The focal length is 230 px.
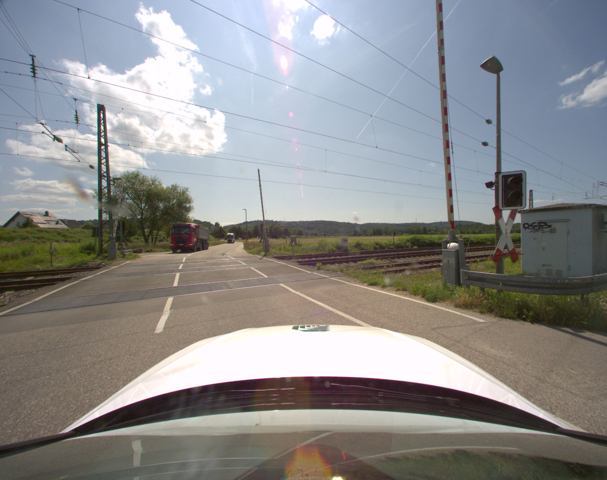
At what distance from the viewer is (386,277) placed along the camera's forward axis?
27.1ft

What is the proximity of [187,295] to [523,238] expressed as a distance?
1165cm

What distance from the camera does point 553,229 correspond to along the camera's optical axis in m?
7.62

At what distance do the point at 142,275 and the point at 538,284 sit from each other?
1286cm

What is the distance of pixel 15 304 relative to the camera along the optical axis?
6041mm

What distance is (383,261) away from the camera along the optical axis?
46.9 ft

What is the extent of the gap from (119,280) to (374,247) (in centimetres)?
2345

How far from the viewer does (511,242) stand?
4998 millimetres

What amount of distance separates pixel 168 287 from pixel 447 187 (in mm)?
9072

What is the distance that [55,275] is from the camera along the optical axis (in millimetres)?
11489

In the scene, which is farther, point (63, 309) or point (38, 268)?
point (38, 268)

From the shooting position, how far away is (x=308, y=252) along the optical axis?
22.2 metres

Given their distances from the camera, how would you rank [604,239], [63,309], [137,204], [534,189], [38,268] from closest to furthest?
[63,309] < [604,239] < [38,268] < [137,204] < [534,189]

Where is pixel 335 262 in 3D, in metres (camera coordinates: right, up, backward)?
(1.81, -1.52, -14.52)

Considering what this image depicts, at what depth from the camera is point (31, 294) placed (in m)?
6.98

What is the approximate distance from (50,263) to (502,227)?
73.7 ft

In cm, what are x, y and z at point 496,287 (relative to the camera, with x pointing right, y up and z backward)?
(373, -95, -449)

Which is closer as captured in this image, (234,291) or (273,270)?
(234,291)

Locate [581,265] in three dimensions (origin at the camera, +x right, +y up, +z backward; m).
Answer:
(8.57, -0.83, -7.11)

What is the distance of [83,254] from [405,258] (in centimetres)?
2417

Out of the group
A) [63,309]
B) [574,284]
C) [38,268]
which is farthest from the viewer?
[38,268]

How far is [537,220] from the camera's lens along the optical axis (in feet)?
26.0

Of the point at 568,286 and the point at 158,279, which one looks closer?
the point at 568,286
